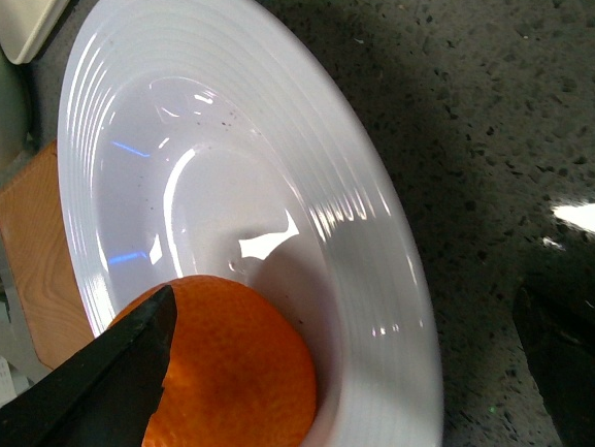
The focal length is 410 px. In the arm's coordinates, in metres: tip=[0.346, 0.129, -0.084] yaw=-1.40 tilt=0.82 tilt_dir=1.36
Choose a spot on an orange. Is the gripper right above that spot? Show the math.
Orange: pixel (238, 384)
Where the gripper would land: (337, 295)
Offset right in the image ~ -0.023 m
Offset up in the image ~ -0.031 m
Image right, in the arm's axes = (cos(yaw), sin(yaw)) = (cos(-1.40), sin(-1.40)) = (0.170, -0.985)
Image up, in the arm's axes = (-sin(yaw), cos(yaw)) = (0.985, 0.170)
Move = offset right * image right + offset up * image up = -0.023 * (0.170, -0.985) + (-0.031) * (0.985, 0.170) = (-0.034, 0.017) m
New position = tip + move = (0.346, 0.129) + (-0.034, 0.017) = (0.312, 0.146) m
Length of the move = sqrt((-0.034)**2 + 0.017**2) = 0.038 m
Lined up (within 0.02 m)? 0.038 >= 0.02, so no
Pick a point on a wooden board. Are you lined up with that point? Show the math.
Wooden board: pixel (28, 209)
Where the gripper would land: (337, 295)
Offset right in the image ~ -0.370 m
Offset up in the image ~ -0.055 m, ignoring height (the point only appears above the landing spot because of the viewpoint)
Image right, in the arm's axes = (cos(yaw), sin(yaw)) = (cos(-1.40), sin(-1.40)) = (0.170, -0.985)
Image up, in the arm's axes = (-sin(yaw), cos(yaw)) = (0.985, 0.170)
Move = offset right * image right + offset up * image up = -0.370 * (0.170, -0.985) + (-0.055) * (0.985, 0.170) = (-0.117, 0.355) m
New position = tip + move = (0.346, 0.129) + (-0.117, 0.355) = (0.229, 0.484) m
Length of the move = sqrt((-0.117)**2 + 0.355**2) = 0.374 m
Lined up (within 0.02 m)? 0.374 >= 0.02, so no
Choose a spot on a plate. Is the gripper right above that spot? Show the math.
Plate: pixel (216, 155)
Where the gripper would land: (337, 295)
Offset right in the image ~ -0.082 m
Offset up in the image ~ 0.024 m
Image right, in the arm's axes = (cos(yaw), sin(yaw)) = (cos(-1.40), sin(-1.40)) = (0.170, -0.985)
Image up, in the arm's axes = (-sin(yaw), cos(yaw)) = (0.985, 0.170)
Move = offset right * image right + offset up * image up = -0.082 * (0.170, -0.985) + 0.024 * (0.985, 0.170) = (0.010, 0.085) m
New position = tip + move = (0.346, 0.129) + (0.010, 0.085) = (0.356, 0.214) m
Length of the move = sqrt(0.010**2 + 0.085**2) = 0.086 m
Lined up (within 0.02 m)? 0.086 >= 0.02, so no
